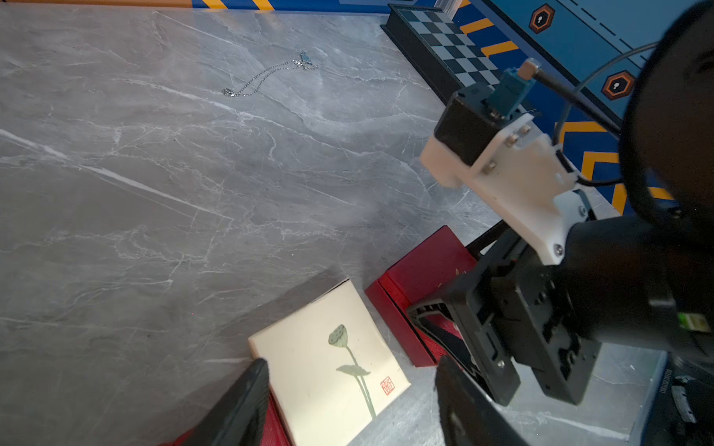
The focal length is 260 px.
> Straight-line distance, the cream box at (312, 370) to the table at (150, 196) in cm? Tell me briefly.
Estimated: 20.5 centimeters.
> Based on this photo, what's the distance between point (165, 205) and point (139, 50) in cm? Tell me briefly.
Roughly 21.1 centimeters in a straight line.
> which is deeper point (165, 205) or point (277, 26)
Tell me briefly.
That would be point (277, 26).
> From the camera, how far is the table at (150, 196) in cm? Tell me briefly.
I'd estimate 23.7 centimeters.
> What depth does the camera see the cream box at (312, 370) at in cm? Tell me briefly.
18.2 centimeters from the camera.
> Does point (63, 72) or point (303, 408) sit farther from the camera? Tell me briefly.
Farther: point (63, 72)
> By how much does the camera's distance to point (599, 418) exceed its distance to point (124, 409) in cm? Tell me briefly.
11.0 centimeters behind.
